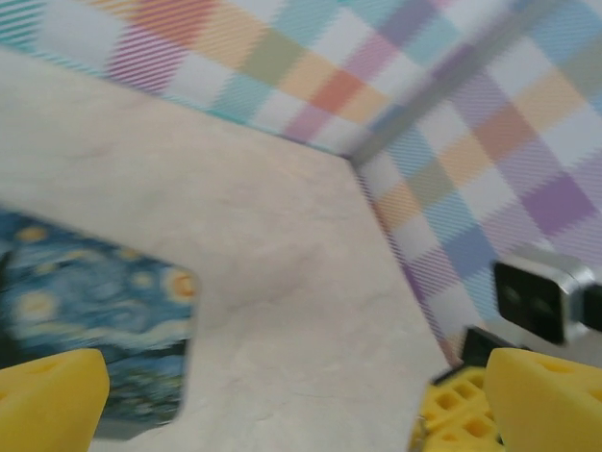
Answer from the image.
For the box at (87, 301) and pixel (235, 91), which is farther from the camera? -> Pixel (235, 91).
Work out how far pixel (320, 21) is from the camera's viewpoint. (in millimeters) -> 590 mm.
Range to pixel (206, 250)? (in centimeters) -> 46.8 cm.
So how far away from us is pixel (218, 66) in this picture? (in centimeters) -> 58.9 cm.
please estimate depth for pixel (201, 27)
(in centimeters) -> 52.2 cm.
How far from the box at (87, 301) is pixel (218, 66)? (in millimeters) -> 444 mm.
